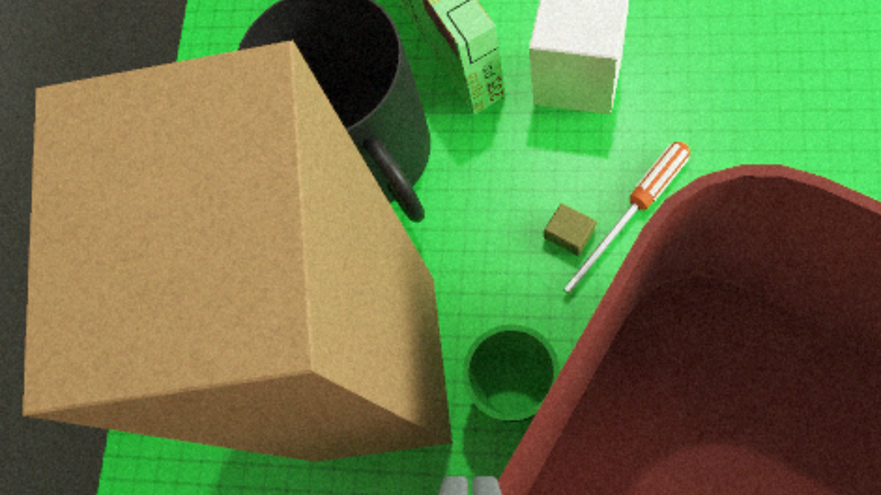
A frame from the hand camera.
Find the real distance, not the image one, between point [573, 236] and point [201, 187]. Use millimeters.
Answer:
266
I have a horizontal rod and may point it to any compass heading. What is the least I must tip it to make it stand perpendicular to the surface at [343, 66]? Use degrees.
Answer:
2
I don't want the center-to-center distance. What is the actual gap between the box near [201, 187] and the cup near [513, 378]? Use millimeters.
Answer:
16
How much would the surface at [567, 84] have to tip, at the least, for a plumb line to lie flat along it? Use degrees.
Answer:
0
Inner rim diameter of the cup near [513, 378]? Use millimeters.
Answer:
46
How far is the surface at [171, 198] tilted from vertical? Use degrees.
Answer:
90
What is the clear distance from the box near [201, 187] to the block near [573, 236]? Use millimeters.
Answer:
74
